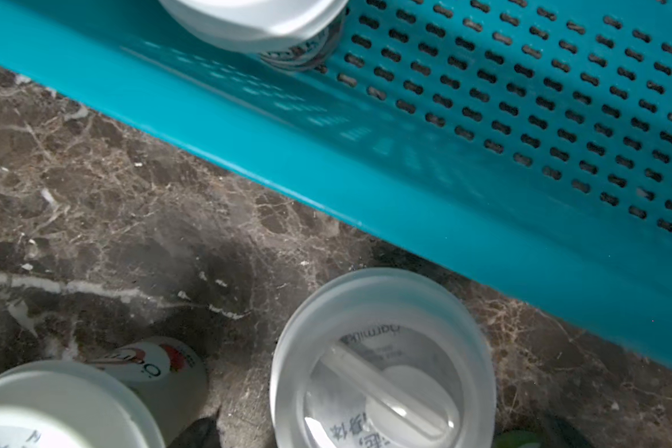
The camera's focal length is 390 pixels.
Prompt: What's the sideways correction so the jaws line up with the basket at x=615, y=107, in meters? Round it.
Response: 0.11 metres right

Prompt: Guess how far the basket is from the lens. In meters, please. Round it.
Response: 0.18 metres

